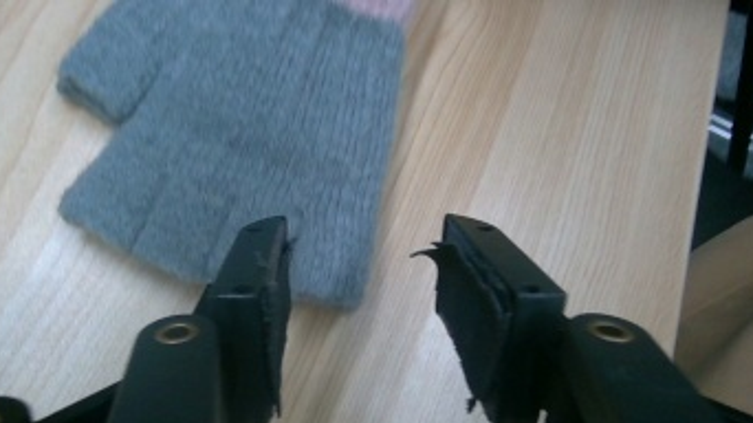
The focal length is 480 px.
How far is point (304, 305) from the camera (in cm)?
15.0
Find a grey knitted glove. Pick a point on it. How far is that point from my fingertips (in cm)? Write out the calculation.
Where the fingertips would meet: at (353, 243), depth ≈ 10.8 cm
Grey knitted glove: at (252, 137), depth ≈ 15.0 cm
Ahead = object depth - fingertip depth = 15.0 - 10.8 = 4.2 cm
Right of the fingertips ≈ -3.0 cm
Down from the fingertips ≈ -3.5 cm
Total distance = √(ahead² + right² + down²) = √(4.2² + (-3.0)² + (-3.5)²) = 6.2 cm
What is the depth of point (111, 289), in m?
0.14
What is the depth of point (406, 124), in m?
0.18
